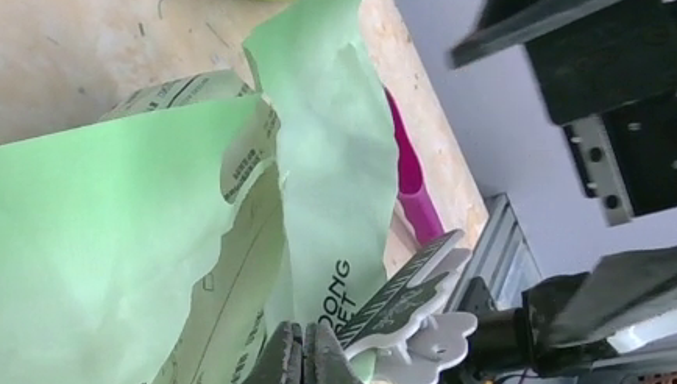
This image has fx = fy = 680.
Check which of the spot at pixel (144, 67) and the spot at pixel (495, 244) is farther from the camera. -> the spot at pixel (495, 244)
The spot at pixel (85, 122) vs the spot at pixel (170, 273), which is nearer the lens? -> the spot at pixel (170, 273)
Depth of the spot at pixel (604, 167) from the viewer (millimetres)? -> about 265 mm
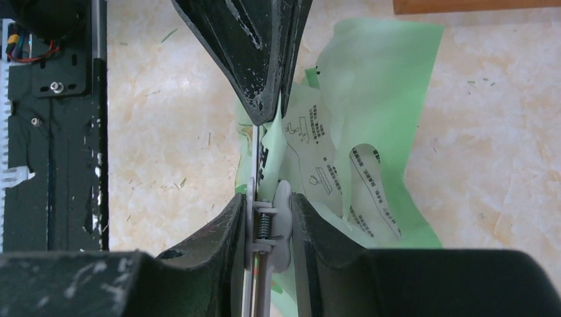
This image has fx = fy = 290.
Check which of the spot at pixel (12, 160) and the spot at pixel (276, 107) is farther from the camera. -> the spot at pixel (12, 160)
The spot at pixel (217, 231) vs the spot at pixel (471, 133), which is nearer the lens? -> the spot at pixel (217, 231)
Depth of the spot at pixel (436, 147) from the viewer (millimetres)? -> about 337 mm
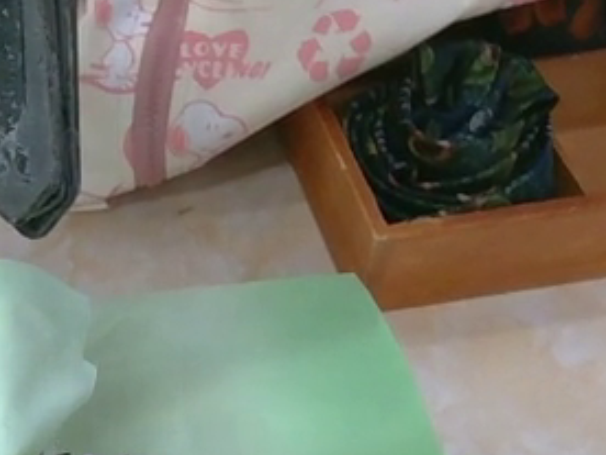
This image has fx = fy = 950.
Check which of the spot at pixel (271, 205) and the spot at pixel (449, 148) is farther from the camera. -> the spot at pixel (271, 205)
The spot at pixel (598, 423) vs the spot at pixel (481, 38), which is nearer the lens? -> the spot at pixel (598, 423)
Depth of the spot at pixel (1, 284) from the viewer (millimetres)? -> about 180 mm
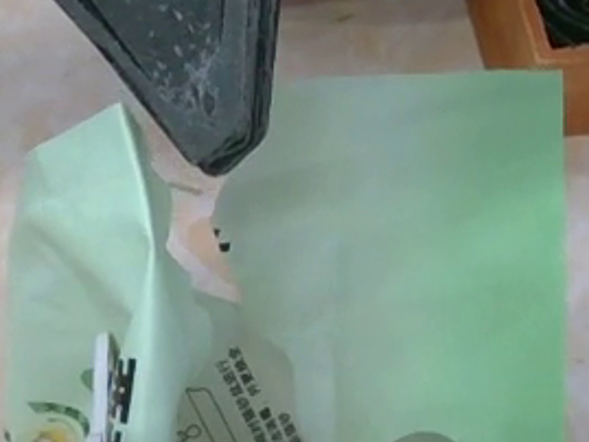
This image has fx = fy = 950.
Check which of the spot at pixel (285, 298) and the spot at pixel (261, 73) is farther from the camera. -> the spot at pixel (285, 298)
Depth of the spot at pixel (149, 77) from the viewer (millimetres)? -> about 167 mm
